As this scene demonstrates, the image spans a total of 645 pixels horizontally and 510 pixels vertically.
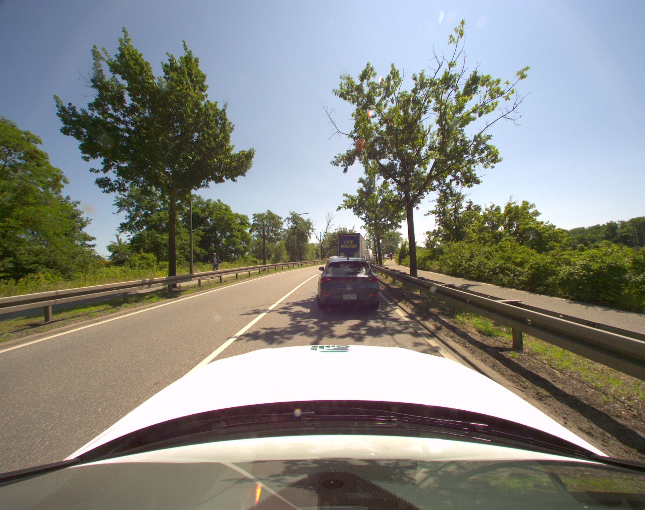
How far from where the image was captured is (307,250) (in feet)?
159

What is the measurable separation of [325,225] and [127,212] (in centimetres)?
2964

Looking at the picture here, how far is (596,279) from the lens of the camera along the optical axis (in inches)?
231

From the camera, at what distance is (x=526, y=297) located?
6.92 m

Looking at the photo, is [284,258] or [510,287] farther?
[284,258]

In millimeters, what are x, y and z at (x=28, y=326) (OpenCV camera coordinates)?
(-6449, 1551, 5224)

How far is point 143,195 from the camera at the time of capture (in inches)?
390

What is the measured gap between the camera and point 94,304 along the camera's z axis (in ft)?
25.1

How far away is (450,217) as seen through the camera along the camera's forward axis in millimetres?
20519

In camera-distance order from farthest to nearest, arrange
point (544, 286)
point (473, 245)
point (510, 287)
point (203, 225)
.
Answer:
1. point (203, 225)
2. point (473, 245)
3. point (510, 287)
4. point (544, 286)

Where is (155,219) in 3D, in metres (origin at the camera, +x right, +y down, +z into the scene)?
(-18.41, -3.59, 25.87)

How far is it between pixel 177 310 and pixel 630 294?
35.6 ft

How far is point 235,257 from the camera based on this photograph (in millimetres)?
38024

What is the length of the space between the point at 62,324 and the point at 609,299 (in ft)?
40.2

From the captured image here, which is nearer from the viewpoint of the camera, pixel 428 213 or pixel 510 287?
pixel 510 287

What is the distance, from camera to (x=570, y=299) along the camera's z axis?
6.23 m

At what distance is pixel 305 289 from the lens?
1064 cm

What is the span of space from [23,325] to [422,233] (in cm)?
2294

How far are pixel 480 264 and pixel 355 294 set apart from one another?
8.03 metres

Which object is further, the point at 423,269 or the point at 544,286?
the point at 423,269

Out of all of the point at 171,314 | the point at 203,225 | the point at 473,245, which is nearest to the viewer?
the point at 171,314

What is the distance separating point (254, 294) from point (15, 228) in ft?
62.1

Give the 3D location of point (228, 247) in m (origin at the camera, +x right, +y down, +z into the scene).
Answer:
(-15.40, -0.90, 37.58)
